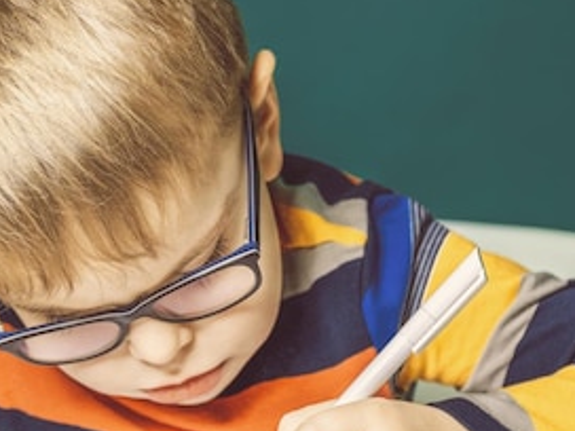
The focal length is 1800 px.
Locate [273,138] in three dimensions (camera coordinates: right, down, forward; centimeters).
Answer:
(-1, -5, 116)

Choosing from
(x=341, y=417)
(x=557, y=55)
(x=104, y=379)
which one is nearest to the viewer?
(x=341, y=417)

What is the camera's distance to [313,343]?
4.15 ft

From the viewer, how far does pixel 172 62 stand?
1046 millimetres

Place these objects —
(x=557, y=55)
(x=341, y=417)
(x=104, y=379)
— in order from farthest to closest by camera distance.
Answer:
(x=557, y=55) → (x=104, y=379) → (x=341, y=417)

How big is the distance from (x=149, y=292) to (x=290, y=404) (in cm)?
26

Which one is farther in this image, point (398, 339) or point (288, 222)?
point (288, 222)

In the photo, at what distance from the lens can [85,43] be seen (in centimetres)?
102

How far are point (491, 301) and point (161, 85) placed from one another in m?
0.33

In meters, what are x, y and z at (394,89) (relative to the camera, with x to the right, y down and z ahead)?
(0.14, -0.16, 2.32)

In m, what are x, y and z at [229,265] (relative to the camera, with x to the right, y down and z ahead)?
(-0.03, 0.03, 1.05)

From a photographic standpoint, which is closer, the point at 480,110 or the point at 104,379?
the point at 104,379

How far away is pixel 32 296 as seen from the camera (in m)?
1.04

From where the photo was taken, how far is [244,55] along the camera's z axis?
1149 mm

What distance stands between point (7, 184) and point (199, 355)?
0.56 feet

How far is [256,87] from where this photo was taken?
1.14 metres

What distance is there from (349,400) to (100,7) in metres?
0.27

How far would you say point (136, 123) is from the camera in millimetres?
1005

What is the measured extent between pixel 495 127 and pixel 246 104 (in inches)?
49.1

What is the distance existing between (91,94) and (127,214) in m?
0.07

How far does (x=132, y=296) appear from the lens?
1031mm

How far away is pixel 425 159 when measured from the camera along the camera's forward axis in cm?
233

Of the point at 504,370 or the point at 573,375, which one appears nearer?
the point at 573,375
